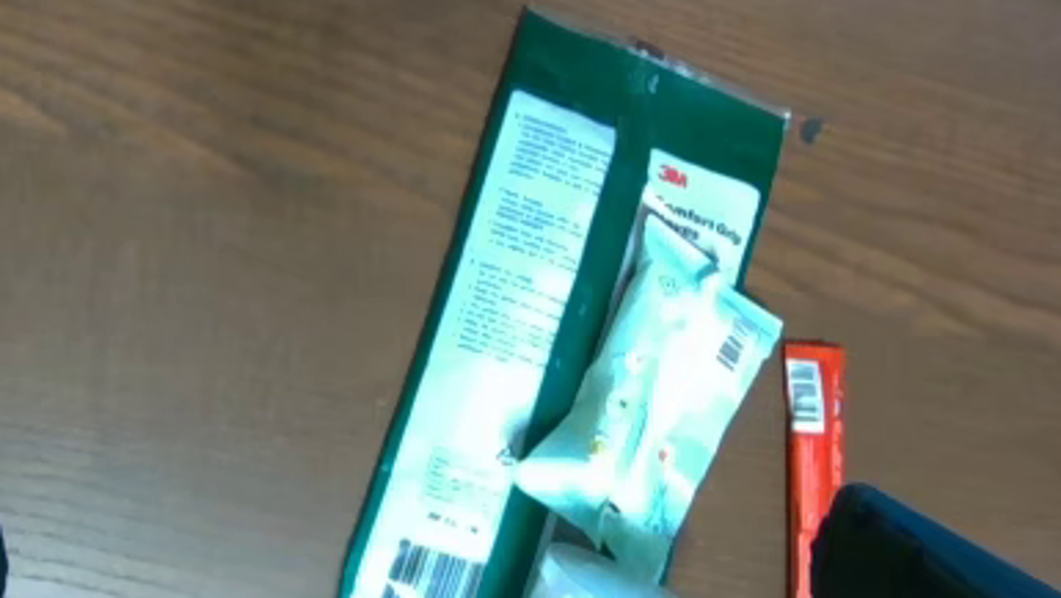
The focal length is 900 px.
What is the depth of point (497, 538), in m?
0.364
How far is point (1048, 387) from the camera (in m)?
0.455
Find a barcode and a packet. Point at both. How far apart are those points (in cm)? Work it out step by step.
Barcode: pixel (434, 577), depth ≈ 35.9 cm
Packet: pixel (618, 464), depth ≈ 35.2 cm
Offset across the image ≈ 8.7 cm
Depth offset = 35.9 - 35.2 = 0.7 cm
Straight-line distance = sqrt(offset across the image^2 + depth offset^2) = sqrt(8.7^2 + 0.7^2) = 8.7 cm
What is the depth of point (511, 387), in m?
0.376
